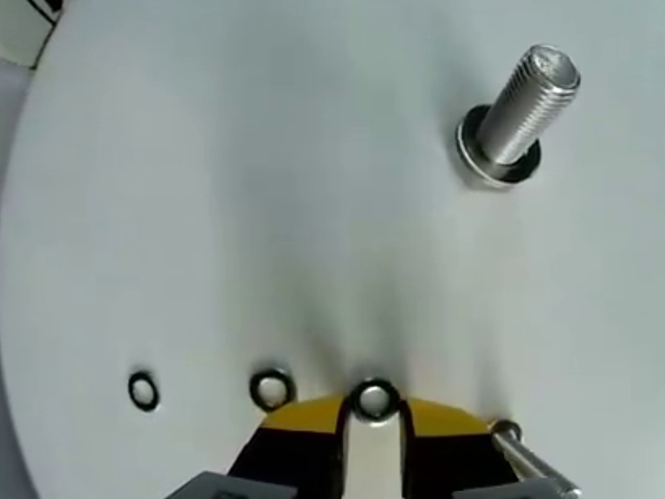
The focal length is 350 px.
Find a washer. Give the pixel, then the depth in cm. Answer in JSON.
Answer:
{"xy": [376, 400], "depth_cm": 12.1}

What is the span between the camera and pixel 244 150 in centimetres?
14.5

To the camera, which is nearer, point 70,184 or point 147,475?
point 147,475

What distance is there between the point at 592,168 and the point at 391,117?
10.2 centimetres

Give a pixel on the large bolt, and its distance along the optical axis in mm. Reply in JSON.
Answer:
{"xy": [519, 114], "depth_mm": 88}

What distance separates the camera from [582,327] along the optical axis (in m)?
0.12

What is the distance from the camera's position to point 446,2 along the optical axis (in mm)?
155

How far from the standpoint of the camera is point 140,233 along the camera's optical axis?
14.3cm

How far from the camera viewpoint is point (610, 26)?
0.15 metres

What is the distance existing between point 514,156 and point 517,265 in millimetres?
45

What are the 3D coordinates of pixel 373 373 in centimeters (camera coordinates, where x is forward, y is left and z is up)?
(12.4, -1.5, -4.6)

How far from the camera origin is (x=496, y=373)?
0.389ft

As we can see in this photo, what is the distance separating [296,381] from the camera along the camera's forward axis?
0.13 metres

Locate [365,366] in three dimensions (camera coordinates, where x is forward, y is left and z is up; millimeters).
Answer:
(124, -12, -44)

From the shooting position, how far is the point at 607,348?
0.374 ft

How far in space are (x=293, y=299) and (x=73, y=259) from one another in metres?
0.12

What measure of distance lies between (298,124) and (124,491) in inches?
8.03

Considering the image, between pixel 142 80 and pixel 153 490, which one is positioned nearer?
pixel 153 490

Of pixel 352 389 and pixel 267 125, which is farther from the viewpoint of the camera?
pixel 267 125
